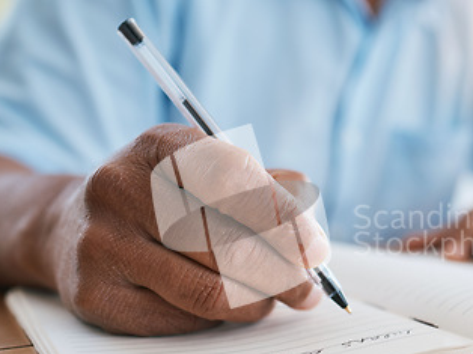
<question>What is the Euclidean distance between the spot at x=237, y=270 and the black pen at pixel x=201, y=121, in millimetres? Digits only.</question>
<answer>54</answer>
<question>How far from the spot at x=154, y=220 is the spot at x=247, y=196, in millimetres? Digits only.</question>
<answer>35</answer>
<question>I'd like the distance from the camera to the black pen at pixel x=201, y=121. [millimetres] Digits only.</question>
<answer>253</answer>
<question>How far into the scene is the spot at x=154, y=220, counting from the camera, in millimetres? Digits only.</question>
<answer>241</answer>
<question>Tell me the distance from the camera to the spot at x=280, y=279. [millimetres] Digits only.</question>
<answer>245</answer>
<question>Can you tell how far the spot at x=247, y=196 is from the camera, in millimetres? Digits only.</question>
<answer>230</answer>
<question>For this image, determine the depth of the spot at x=237, y=270. [millimetres] Digits only.</question>
<answer>239</answer>
